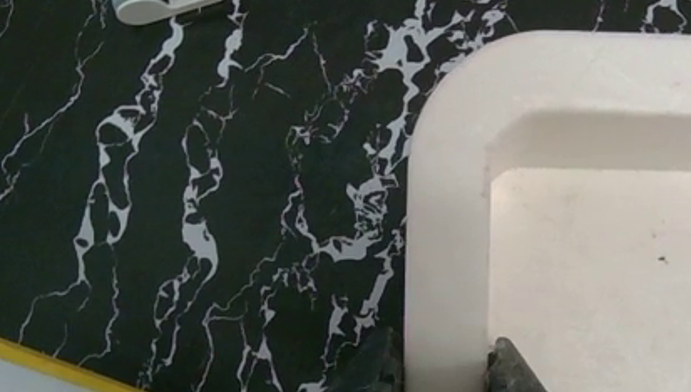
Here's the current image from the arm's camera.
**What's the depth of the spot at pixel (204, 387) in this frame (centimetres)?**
39.7 cm

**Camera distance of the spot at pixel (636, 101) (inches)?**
4.9 in

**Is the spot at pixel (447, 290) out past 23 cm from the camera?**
no

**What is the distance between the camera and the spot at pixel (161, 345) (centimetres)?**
40.4 cm

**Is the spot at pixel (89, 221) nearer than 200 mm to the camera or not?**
no

